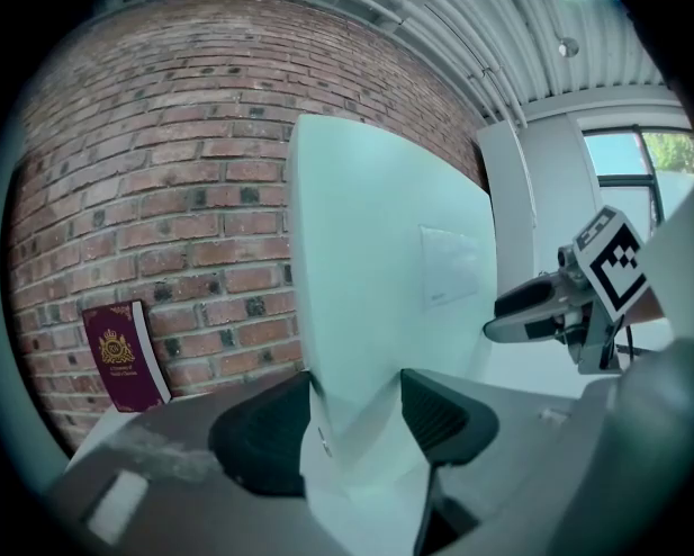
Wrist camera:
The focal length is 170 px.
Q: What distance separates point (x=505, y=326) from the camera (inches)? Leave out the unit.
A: 5.1
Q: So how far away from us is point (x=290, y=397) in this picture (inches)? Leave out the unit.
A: 2.6
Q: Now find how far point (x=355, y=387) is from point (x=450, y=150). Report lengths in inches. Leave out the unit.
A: 43.1
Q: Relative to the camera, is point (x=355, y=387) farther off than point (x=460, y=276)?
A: no
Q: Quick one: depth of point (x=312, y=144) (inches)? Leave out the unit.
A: 2.8
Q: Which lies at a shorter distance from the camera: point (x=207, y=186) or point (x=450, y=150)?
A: point (x=207, y=186)
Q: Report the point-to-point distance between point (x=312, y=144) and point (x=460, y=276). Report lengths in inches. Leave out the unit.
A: 5.1
